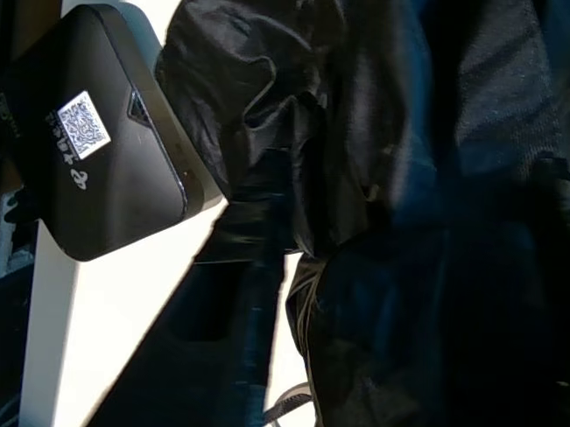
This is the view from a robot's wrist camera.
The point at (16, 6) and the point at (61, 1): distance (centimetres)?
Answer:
2.3 cm
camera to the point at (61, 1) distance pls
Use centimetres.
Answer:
29.9 cm
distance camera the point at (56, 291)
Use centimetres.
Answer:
38.3 cm
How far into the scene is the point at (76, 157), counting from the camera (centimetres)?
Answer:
29.8 cm
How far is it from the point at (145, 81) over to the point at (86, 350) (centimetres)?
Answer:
20.1 cm
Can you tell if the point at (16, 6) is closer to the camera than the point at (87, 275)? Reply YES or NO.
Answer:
YES
